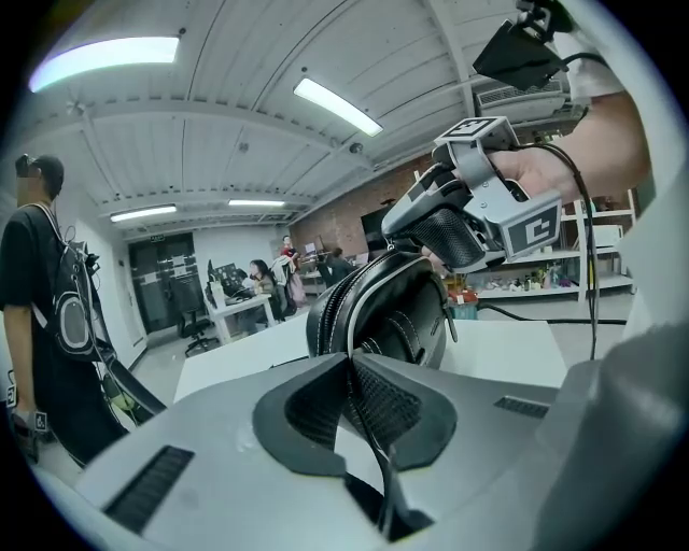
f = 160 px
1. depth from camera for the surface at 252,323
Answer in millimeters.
1842 millimeters.
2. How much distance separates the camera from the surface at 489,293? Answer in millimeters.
1689 millimeters.
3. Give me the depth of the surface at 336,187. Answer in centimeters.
357.2 centimeters.
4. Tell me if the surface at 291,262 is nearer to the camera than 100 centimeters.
Nope.
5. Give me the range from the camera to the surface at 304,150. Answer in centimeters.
210.4 centimeters.
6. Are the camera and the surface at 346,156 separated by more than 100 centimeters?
Yep.
